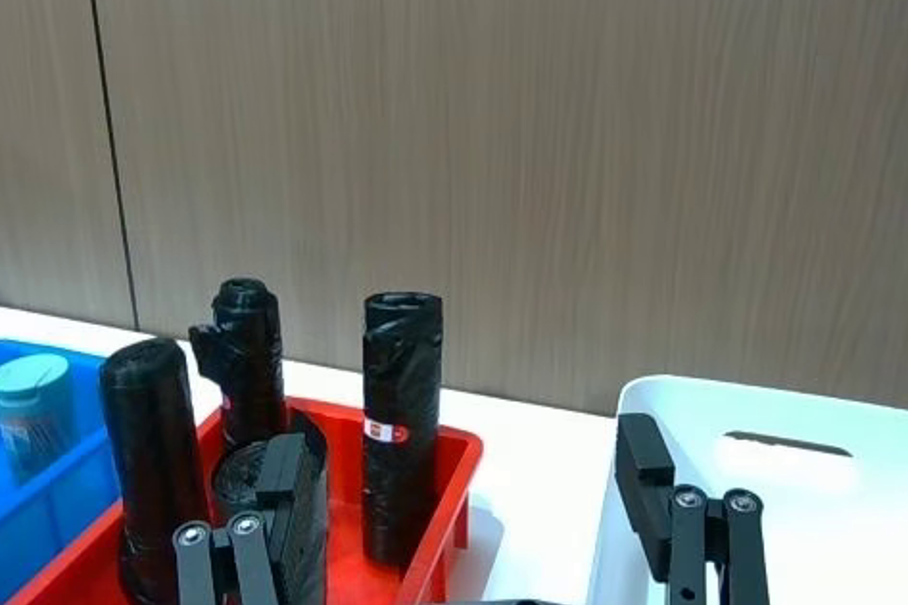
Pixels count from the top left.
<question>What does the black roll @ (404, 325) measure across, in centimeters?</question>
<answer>4.1 centimetres</answer>
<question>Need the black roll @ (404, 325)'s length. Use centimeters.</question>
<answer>16.2 centimetres</answer>
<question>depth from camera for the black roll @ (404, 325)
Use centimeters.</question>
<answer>41.9 centimetres</answer>
